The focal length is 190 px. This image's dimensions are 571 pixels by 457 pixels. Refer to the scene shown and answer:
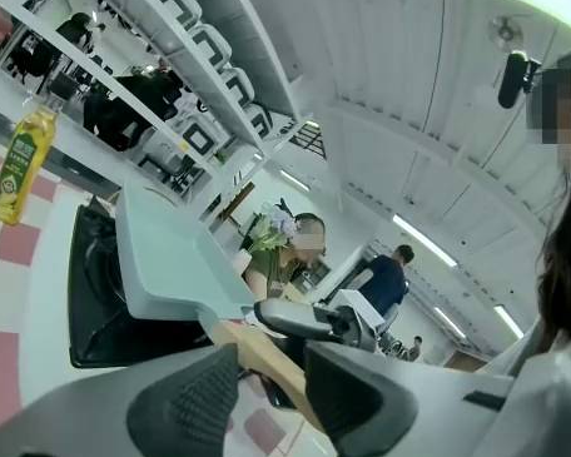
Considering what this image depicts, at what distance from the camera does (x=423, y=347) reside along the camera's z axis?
3739 mm

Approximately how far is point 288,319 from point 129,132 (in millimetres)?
2142

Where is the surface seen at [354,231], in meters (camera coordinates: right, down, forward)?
(1.744, 0.041, 4.636)

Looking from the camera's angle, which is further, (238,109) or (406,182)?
(406,182)

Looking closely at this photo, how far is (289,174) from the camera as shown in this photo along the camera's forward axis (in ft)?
17.751

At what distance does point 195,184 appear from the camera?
6.121 feet

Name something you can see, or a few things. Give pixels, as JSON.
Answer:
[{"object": "handle", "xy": [271, 364]}]

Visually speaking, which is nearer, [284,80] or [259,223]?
[259,223]

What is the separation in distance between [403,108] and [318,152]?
3161 mm

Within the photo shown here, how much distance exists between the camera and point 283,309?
0.154 meters

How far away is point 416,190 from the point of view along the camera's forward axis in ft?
8.382

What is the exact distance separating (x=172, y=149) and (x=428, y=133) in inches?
185.54

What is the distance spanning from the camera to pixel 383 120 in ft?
6.592

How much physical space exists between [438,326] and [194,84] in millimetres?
6391

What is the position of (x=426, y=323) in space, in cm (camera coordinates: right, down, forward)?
(368.4, 232.9, 388.9)

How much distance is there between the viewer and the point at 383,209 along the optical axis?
11.864 ft

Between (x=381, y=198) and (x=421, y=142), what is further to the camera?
(x=381, y=198)

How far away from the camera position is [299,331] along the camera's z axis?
147 millimetres
